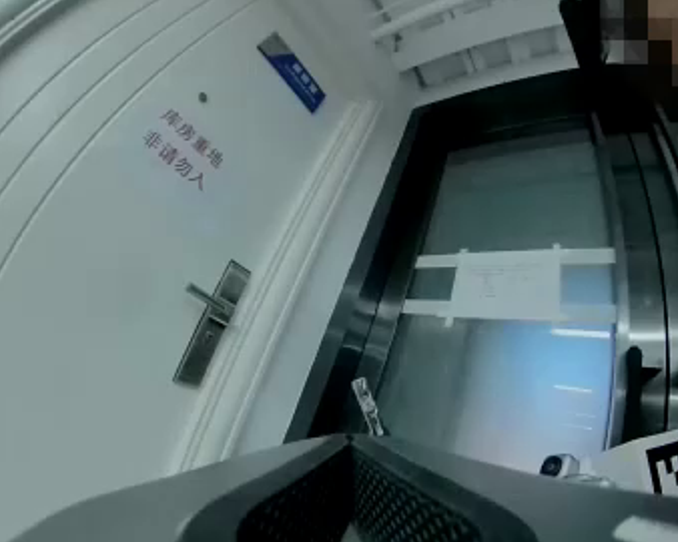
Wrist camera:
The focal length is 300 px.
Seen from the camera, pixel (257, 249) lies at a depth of 832 millimetres.
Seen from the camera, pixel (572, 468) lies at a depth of 134 millimetres.
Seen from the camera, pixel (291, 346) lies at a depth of 865 millimetres.
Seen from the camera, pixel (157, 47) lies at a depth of 591 millimetres.
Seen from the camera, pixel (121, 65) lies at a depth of 533 millimetres.
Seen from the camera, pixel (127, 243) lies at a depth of 572 millimetres.
